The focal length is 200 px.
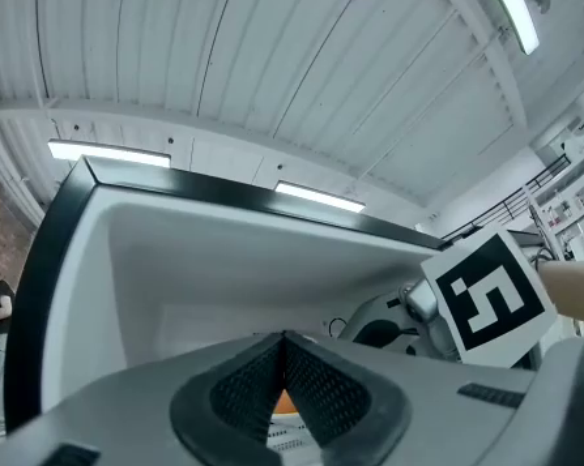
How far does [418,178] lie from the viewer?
254.0 cm

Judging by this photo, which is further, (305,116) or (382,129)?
(382,129)

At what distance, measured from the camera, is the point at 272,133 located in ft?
5.80

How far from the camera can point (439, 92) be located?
1457 millimetres

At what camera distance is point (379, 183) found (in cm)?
240.8

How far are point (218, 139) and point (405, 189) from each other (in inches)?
103.38

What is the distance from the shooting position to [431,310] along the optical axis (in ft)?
0.41

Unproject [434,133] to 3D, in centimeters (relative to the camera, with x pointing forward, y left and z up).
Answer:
(188.4, -164.0, 113.7)

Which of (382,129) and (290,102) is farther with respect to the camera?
(382,129)

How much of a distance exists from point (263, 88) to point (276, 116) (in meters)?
0.29

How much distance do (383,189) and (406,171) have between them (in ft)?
1.53

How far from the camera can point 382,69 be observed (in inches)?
52.01

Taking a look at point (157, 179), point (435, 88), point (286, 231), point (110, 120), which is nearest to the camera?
point (157, 179)

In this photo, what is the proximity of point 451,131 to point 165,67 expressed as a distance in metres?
2.92

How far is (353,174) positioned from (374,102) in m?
0.81

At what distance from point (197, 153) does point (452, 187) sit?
11.417 feet

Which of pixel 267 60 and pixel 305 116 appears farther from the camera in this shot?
pixel 305 116

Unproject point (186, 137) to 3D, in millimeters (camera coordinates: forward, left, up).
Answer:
(1627, 993, 918)

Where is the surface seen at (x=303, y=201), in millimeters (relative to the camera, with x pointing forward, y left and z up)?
(140, -8, 22)

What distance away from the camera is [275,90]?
1417mm

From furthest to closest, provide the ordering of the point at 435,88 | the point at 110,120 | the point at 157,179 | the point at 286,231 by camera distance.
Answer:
the point at 435,88 → the point at 110,120 → the point at 286,231 → the point at 157,179

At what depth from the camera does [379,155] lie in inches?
84.34

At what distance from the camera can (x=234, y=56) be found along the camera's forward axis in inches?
44.48
